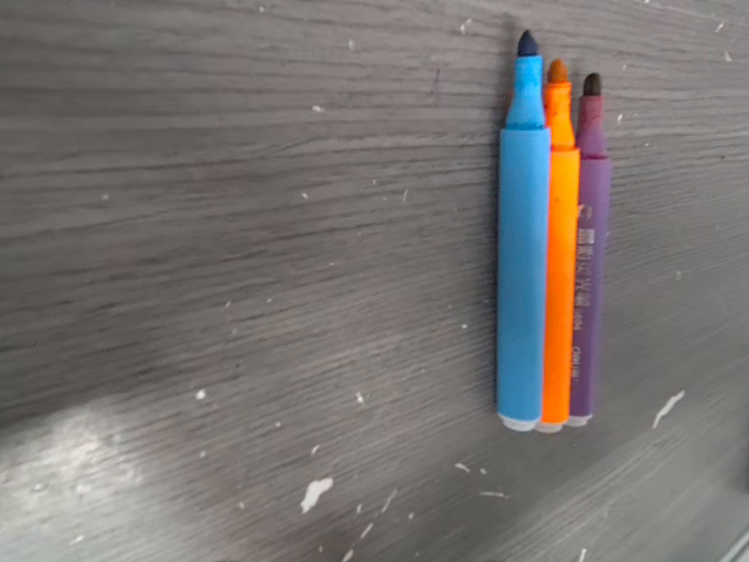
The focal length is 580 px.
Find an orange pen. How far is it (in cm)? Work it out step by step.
Pixel: (566, 156)
Opposite edges: (555, 432), (563, 62)
Size in pixels = √((563 - 555)² + (432 - 62)²) = 370 px
Real size ≈ 12.0 cm
Depth = focal length × real size / size in pixels = 580 × 12.0 / 370 = 18.8 cm
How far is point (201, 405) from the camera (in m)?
0.137
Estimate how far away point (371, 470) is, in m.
0.178
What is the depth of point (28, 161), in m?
0.105
